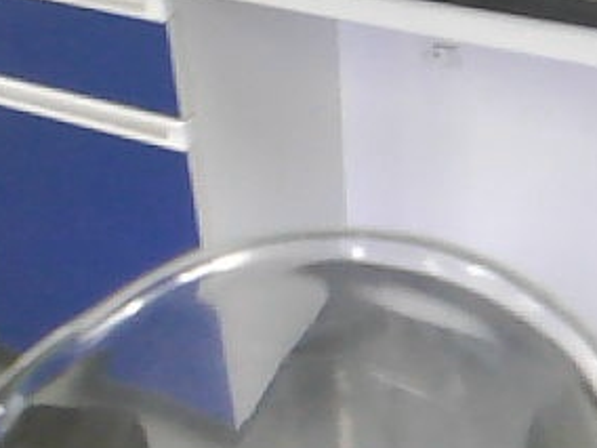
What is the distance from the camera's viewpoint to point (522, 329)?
0.367ft

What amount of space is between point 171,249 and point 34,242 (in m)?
0.23

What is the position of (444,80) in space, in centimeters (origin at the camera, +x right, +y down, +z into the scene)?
(18.4, -18.0, 129.7)

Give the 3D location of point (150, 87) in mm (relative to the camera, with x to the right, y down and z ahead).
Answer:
(-149, -138, 1053)

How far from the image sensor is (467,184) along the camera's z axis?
137.1 cm

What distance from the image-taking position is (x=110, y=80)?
107.7 cm

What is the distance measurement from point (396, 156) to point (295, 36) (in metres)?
0.26

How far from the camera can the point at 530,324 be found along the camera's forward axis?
4.38 inches

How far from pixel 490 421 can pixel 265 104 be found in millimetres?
1104

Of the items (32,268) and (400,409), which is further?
(32,268)

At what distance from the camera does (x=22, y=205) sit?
128.2 cm

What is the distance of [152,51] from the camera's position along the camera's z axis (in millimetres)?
1023

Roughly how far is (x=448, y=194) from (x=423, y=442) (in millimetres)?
1295

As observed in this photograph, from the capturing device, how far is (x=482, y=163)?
52.73 inches

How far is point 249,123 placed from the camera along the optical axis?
46.51 inches

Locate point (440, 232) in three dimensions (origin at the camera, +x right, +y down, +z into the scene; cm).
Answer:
(19.8, 1.2, 144.4)

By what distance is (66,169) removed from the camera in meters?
1.20

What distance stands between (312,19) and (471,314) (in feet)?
3.83

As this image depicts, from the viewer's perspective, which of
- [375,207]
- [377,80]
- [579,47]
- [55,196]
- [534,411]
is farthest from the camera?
[375,207]

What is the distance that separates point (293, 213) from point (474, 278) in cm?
122.5

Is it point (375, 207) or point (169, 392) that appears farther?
point (375, 207)

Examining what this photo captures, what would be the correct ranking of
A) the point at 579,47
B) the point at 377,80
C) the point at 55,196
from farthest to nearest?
the point at 377,80 > the point at 55,196 > the point at 579,47

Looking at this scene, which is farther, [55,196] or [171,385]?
[55,196]
